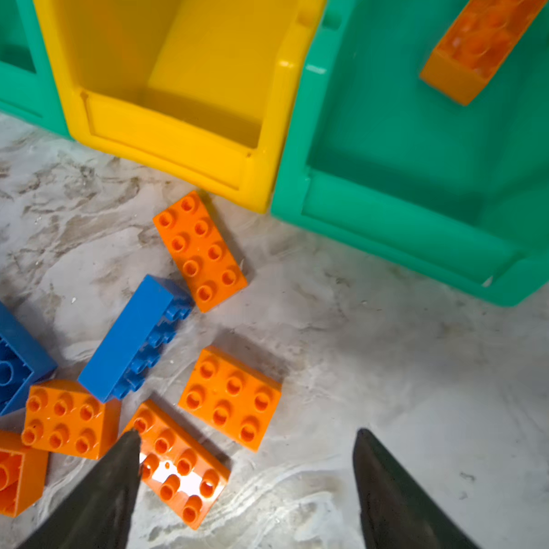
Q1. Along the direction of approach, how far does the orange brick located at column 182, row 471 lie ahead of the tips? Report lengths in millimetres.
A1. 43 mm.

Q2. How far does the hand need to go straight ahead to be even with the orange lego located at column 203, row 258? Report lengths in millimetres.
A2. 105 mm.

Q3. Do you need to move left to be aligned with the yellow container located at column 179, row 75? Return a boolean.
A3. True

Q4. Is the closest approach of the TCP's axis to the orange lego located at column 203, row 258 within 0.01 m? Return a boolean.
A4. False

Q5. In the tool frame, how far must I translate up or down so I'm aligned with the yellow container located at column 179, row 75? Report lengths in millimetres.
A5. 106 mm up.

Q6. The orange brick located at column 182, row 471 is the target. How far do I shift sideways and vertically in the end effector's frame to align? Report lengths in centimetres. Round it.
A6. 4 cm to the left / 8 cm down.

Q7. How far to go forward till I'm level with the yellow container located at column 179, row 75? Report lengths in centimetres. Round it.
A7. 17 cm.

